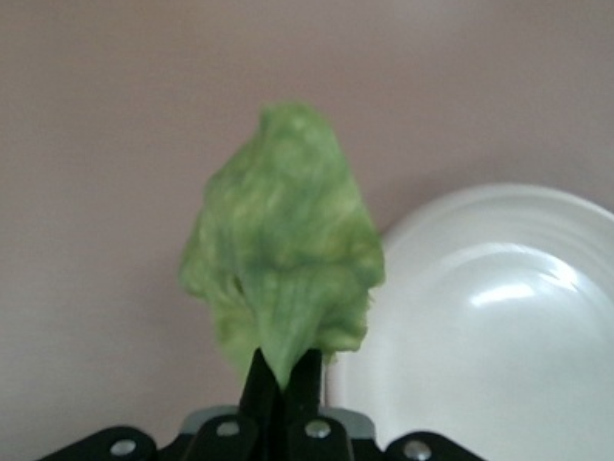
the lettuce_width: 5 cm
farther from viewpoint the bare beige plate vs the lettuce: the bare beige plate
line length the lettuce at (280, 237) to the bare beige plate at (552, 353): 23 cm
